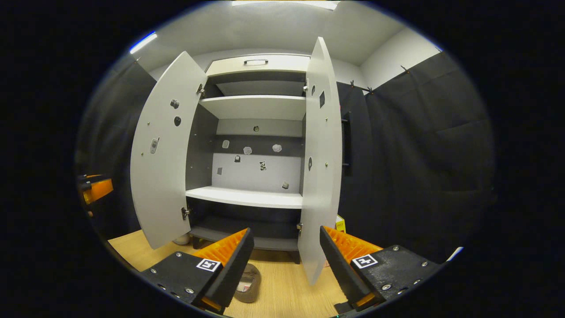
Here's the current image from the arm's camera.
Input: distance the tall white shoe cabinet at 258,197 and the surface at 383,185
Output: 94.3 cm
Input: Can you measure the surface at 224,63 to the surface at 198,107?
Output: 32.4 cm
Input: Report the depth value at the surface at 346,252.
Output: 9.1 cm
